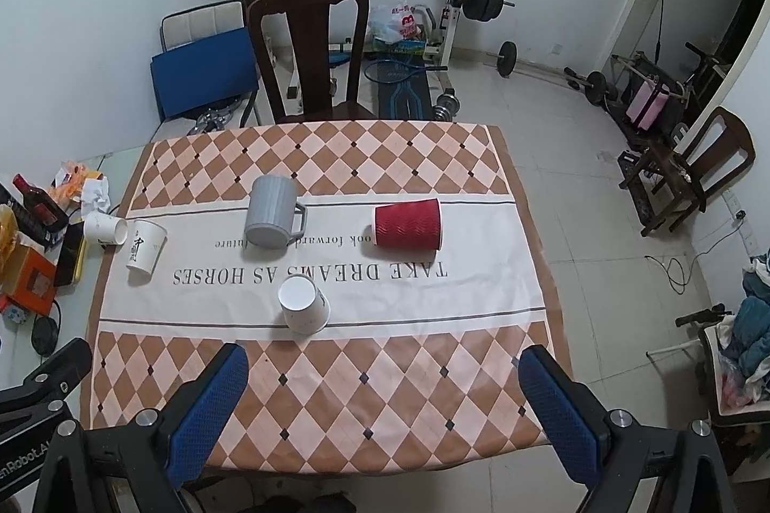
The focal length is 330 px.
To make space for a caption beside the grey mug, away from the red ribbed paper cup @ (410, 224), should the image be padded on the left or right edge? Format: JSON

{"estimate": "left"}

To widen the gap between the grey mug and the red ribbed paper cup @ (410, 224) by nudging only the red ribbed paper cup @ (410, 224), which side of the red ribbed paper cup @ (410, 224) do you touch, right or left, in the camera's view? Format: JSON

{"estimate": "left"}

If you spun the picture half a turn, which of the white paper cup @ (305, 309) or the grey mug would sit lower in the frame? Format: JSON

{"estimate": "the grey mug"}

